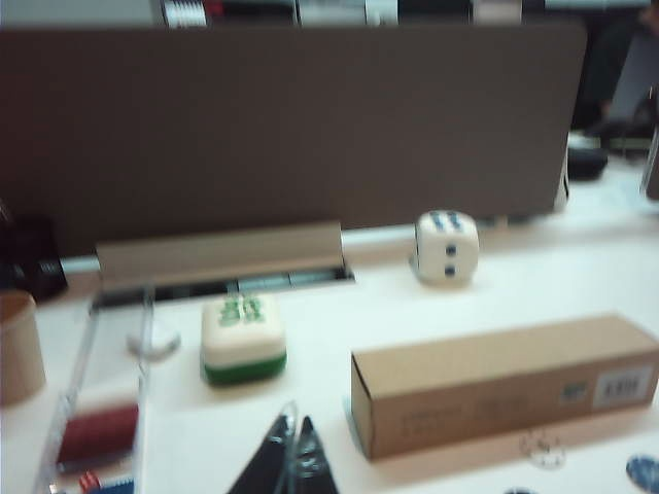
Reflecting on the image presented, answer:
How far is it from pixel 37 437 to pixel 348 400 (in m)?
0.290

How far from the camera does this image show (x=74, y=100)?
0.625 m

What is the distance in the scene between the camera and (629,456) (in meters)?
0.404

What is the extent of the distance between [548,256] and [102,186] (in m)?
0.695

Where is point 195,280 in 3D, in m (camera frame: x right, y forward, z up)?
(-0.216, 0.705, -0.048)

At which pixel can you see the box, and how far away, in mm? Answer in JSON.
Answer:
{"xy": [494, 381], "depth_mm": 402}

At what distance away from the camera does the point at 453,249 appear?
25.78 inches

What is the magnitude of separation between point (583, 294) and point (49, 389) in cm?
66.6

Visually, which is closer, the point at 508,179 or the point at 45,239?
the point at 45,239

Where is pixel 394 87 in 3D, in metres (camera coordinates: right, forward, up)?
(0.086, 0.711, 0.244)

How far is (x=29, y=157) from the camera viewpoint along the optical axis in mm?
644

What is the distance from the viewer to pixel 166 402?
46.9cm

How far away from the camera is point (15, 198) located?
663 millimetres

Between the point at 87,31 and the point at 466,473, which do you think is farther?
the point at 87,31

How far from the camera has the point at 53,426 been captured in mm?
437

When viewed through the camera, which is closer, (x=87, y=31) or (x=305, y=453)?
(x=305, y=453)

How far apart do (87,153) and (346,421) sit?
0.512 m

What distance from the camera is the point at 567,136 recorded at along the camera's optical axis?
0.815m
